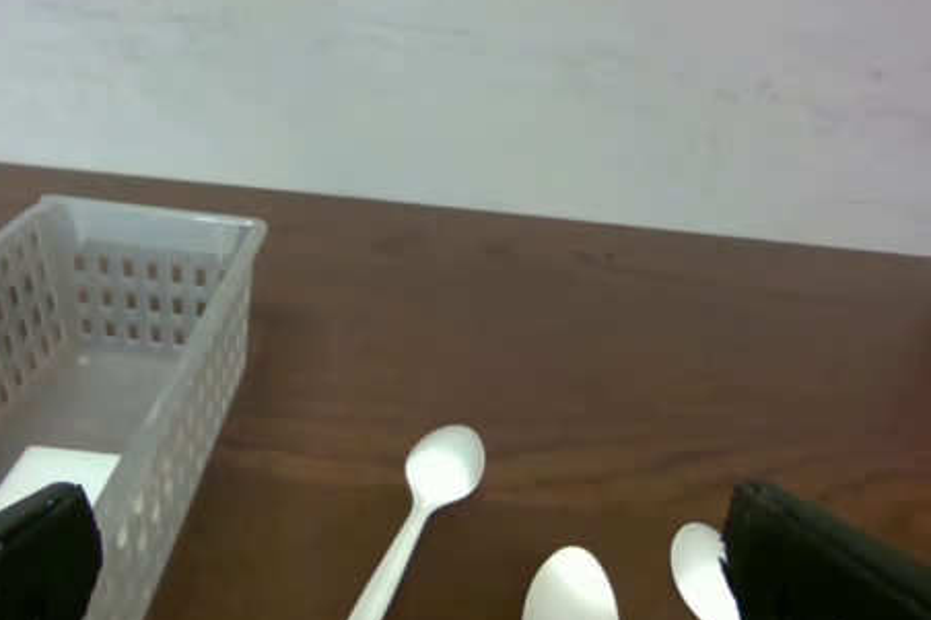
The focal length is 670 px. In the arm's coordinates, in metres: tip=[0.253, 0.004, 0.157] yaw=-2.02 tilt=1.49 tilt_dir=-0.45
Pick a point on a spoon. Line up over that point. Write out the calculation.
Spoon: pixel (571, 614)
Spot straight below the gripper: below the picture
Offset right in the picture: about 0.082 m
Offset up in the picture: about 0.105 m
Picture right, in the arm's axes = (cos(yaw), sin(yaw)) = (cos(-2.02), sin(-2.02)) = (-0.434, -0.901)
Picture up, in the arm's axes = (-sin(yaw), cos(yaw)) = (0.901, -0.434)
Move = offset right * picture right + offset up * picture up = 0.082 * (-0.434, -0.901) + 0.105 * (0.901, -0.434) = (0.059, -0.119) m
New position = tip + move = (0.253, 0.004) + (0.059, -0.119) = (0.312, -0.115) m
Length of the move = sqrt(0.059^2 + (-0.119)^2) = 0.133 m
Lined up before moving (within 0.02 m)? 0.133 >= 0.02, so no
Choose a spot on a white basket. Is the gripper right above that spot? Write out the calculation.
White basket: pixel (66, 347)
Spot straight below the gripper: below the picture
Offset right in the picture: about -0.181 m
Offset up in the picture: about 0.251 m
Picture right, in the arm's axes = (cos(yaw), sin(yaw)) = (cos(-2.02), sin(-2.02)) = (-0.434, -0.901)
Picture up, in the arm's axes = (-sin(yaw), cos(yaw)) = (0.901, -0.434)
Move = offset right * picture right + offset up * picture up = -0.181 * (-0.434, -0.901) + 0.251 * (0.901, -0.434) = (0.305, 0.054) m
New position = tip + move = (0.253, 0.004) + (0.305, 0.054) = (0.558, 0.058) m
Length of the move = sqrt(0.305^2 + 0.054^2) = 0.310 m
Lined up (within 0.02 m)? 0.310 >= 0.02, so no
